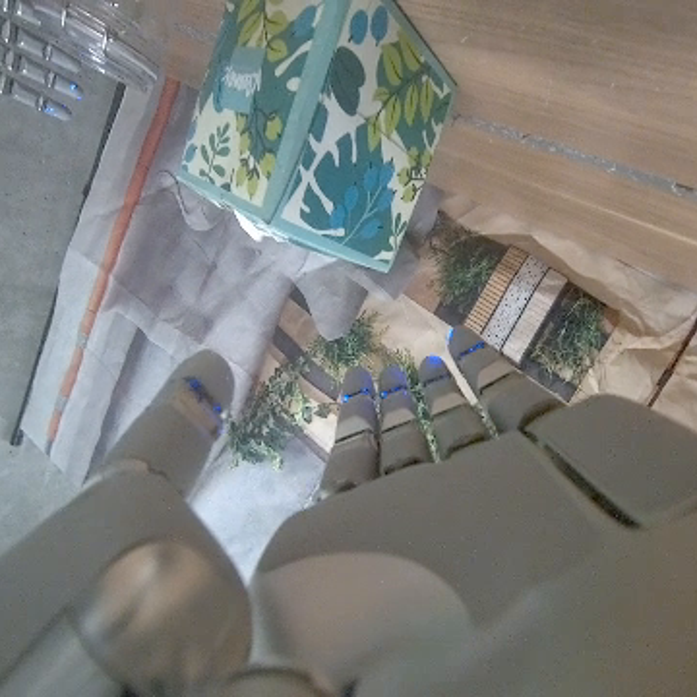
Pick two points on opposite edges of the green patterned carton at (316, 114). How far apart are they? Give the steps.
Actual size ≈ 14.5 cm
Edges: (205, 81), (432, 149)
Apparent size = √((432 - 205)² + (149 - 81)²) = 237 px
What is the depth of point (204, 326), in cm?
80.9
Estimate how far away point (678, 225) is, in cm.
34.0
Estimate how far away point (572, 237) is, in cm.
52.3
